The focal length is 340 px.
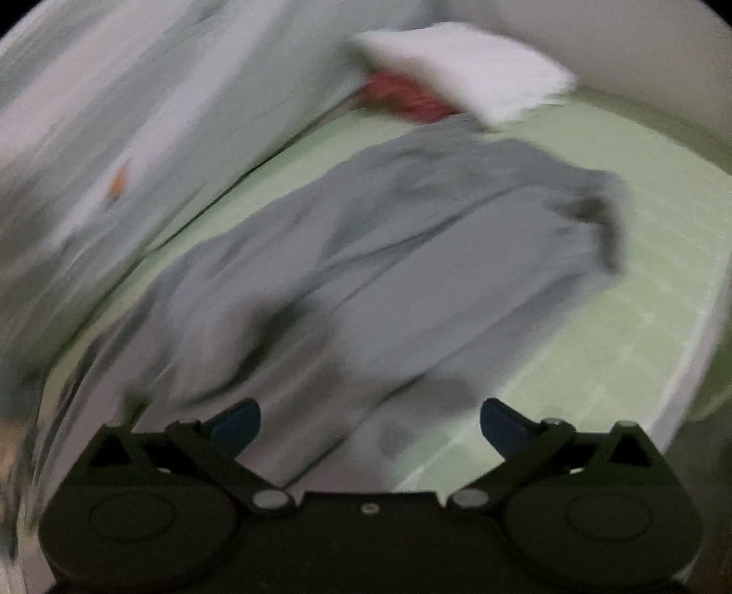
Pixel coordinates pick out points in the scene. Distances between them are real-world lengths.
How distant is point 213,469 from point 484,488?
0.055 meters

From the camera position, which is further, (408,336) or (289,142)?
(289,142)

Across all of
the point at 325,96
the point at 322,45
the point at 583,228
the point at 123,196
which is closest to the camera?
the point at 583,228

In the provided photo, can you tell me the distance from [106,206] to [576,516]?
1.820 ft

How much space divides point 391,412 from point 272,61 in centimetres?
51.0

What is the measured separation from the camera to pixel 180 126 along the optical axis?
0.368 m

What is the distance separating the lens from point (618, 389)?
168 mm

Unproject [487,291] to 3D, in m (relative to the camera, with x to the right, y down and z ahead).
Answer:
(0.077, -0.017, 0.229)

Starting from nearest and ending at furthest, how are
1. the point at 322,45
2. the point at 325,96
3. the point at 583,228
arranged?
the point at 583,228, the point at 322,45, the point at 325,96

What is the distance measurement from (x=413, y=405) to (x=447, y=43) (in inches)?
20.56

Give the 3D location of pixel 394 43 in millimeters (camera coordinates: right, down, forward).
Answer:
(31, -443, 425)

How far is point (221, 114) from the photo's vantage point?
399 millimetres

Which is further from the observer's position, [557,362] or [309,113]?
[309,113]

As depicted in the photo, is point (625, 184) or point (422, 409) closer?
point (422, 409)

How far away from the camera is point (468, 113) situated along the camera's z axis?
39.6 centimetres

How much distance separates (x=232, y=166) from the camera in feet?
1.561

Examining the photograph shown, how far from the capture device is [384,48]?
1.439 ft

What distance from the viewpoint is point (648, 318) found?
0.184 m

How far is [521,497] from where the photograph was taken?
51mm

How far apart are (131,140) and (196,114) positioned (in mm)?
101

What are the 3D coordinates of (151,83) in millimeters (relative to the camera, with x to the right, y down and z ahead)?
(-299, -311, 303)

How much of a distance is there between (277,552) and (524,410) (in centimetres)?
17.6

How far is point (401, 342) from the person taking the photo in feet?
0.729
